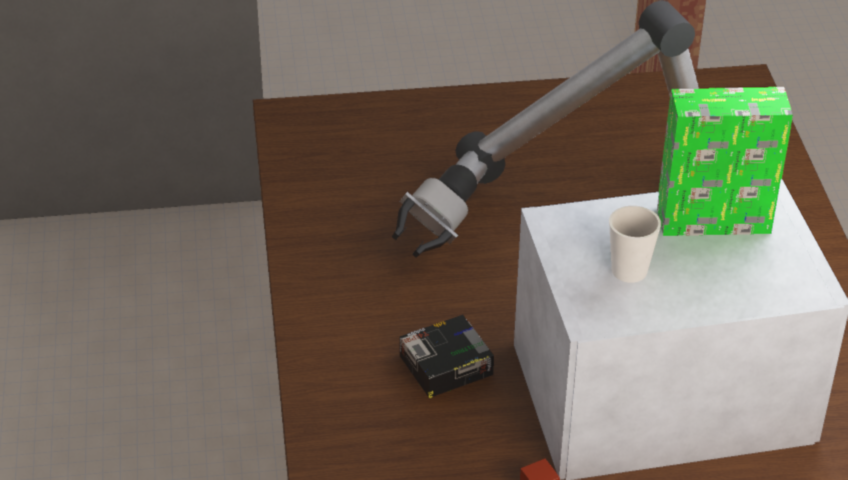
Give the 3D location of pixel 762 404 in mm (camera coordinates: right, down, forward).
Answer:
(462, 224, 2458)

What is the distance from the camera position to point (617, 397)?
2.391m

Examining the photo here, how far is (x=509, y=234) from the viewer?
287.1 cm

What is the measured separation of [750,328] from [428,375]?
48.1 cm

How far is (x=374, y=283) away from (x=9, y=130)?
4.238 ft

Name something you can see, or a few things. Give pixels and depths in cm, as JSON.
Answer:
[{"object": "cup", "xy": [632, 241], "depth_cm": 233.6}]

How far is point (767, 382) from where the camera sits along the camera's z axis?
2430mm

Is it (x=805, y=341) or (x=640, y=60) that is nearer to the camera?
(x=805, y=341)

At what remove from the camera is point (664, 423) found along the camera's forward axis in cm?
244.4

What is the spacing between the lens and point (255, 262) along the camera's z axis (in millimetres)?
3820

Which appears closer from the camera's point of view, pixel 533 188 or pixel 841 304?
pixel 841 304

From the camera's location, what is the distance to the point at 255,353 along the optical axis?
3614 mm

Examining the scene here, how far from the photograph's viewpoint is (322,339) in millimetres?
2687

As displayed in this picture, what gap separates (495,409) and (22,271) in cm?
154.8

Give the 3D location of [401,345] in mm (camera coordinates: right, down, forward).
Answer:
(-33, 154, 2638)

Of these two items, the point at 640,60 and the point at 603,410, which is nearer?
the point at 603,410

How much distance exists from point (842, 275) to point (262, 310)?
134.0 cm

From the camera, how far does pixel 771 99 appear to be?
2.362 metres
